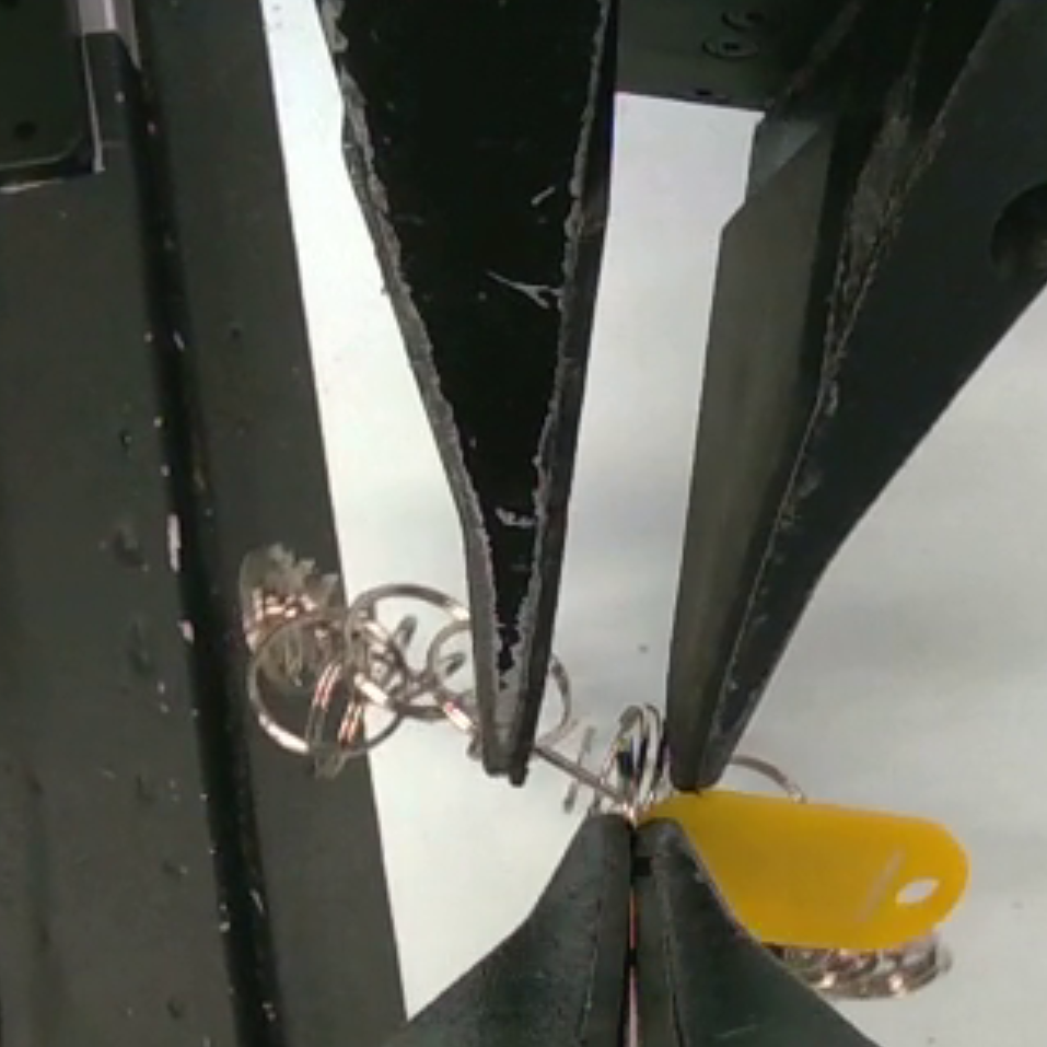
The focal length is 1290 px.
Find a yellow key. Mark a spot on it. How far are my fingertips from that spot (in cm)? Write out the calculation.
Where the fingertips would meet: pixel (634, 839), depth ≈ 14.9 cm
Yellow key: pixel (809, 874), depth ≈ 16.2 cm
Forward = object depth − fingertip depth = 16.2 − 14.9 = 1.3 cm
Right of the fingertips ≈ 2.2 cm
Down from the fingertips ≈ 0.6 cm
Distance = √(forward² + right² + down²) = √(1.3² + 2.2² + 0.6²) = 2.6 cm
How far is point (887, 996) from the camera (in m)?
0.33
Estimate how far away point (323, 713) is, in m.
0.34
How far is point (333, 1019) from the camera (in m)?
0.33
